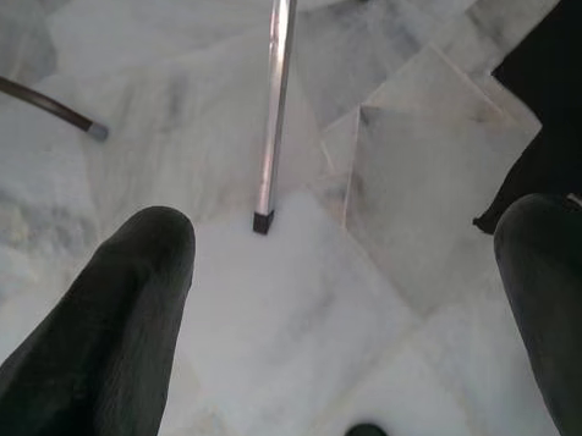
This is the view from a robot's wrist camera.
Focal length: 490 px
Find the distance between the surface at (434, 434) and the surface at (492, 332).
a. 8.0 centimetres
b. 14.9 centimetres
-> b
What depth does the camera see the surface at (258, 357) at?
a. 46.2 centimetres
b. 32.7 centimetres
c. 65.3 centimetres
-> c
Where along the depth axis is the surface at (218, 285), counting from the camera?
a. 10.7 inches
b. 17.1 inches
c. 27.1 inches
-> c
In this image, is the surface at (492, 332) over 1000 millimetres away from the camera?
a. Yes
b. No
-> b
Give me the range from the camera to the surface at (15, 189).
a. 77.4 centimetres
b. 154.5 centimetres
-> a
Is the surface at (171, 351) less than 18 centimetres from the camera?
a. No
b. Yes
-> b
